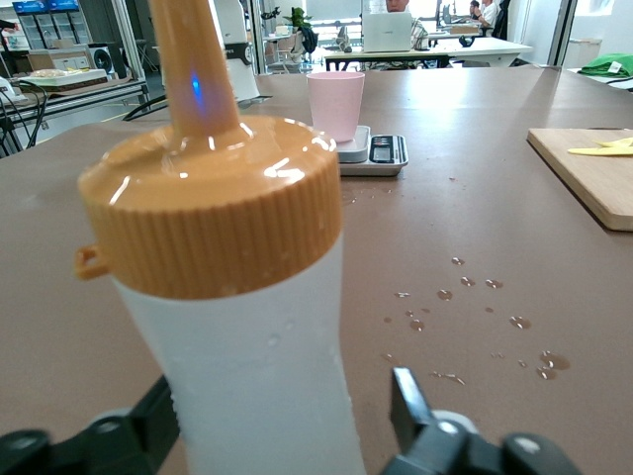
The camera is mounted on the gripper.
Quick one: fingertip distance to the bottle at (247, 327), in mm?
Something like 101 mm.
